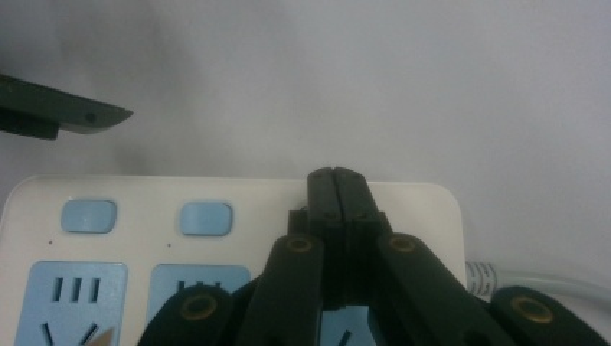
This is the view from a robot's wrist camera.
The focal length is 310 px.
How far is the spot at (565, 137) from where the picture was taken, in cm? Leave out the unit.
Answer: 15.1
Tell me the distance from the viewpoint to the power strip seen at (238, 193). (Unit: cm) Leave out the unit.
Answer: 11.4
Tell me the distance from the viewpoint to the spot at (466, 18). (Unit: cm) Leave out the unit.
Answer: 16.4
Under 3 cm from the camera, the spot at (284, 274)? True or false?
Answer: false
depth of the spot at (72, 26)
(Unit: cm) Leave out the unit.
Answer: 16.2
